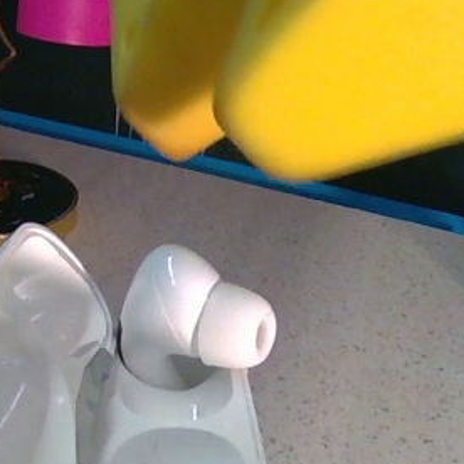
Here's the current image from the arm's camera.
Question: Width across the earbud, please. In cm, please. Answer in JSON.
Answer: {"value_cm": 1.8}

Question: which one closer to camera, the charging case or the earbud? Answer in JSON.
Answer: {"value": "charging case"}

